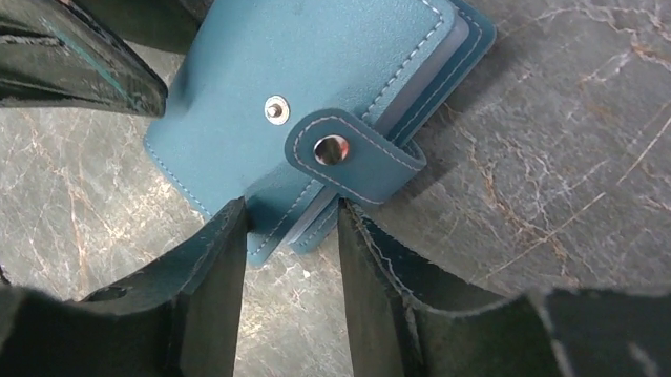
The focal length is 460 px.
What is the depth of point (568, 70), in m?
0.125
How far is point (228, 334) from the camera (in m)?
0.103
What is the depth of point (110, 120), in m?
0.214
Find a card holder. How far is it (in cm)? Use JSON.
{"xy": [337, 46], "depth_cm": 12.1}
